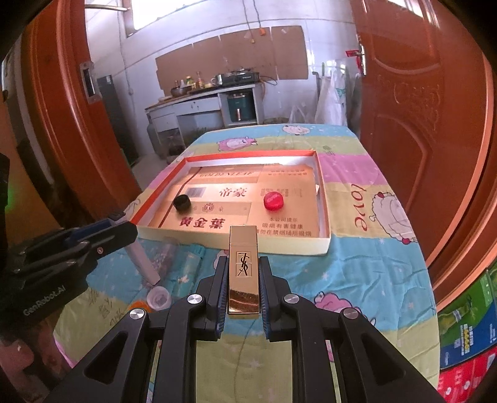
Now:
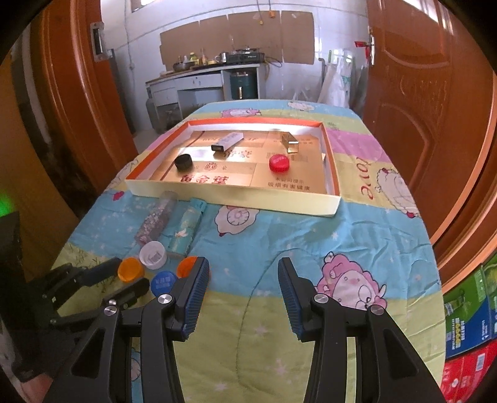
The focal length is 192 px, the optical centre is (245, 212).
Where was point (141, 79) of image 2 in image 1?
[140, 104]
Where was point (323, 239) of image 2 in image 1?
[314, 280]
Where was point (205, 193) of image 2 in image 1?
[203, 239]
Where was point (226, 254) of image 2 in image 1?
hidden
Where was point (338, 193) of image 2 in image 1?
[328, 232]
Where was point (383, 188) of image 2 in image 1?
[378, 215]
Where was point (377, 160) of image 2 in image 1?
[373, 183]
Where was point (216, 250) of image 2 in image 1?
hidden
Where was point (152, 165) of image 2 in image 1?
[153, 207]
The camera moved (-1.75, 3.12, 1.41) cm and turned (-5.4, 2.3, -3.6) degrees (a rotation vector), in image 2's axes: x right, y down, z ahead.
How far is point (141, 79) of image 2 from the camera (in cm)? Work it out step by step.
Match in image 1: (140, 104)
Lens distortion: too large to triangulate
Estimated depth ≈ 188.3 cm
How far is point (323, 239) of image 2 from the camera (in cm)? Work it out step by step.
Match in image 1: (314, 280)
Lens distortion: too large to triangulate
Estimated depth ≈ 18.6 cm
